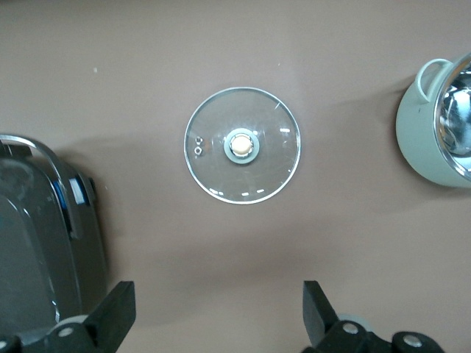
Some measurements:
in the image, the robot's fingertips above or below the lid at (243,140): below
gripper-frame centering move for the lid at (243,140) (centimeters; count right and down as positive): [2.0, -10.3]
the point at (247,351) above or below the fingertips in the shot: below
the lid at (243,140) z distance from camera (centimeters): 53.5
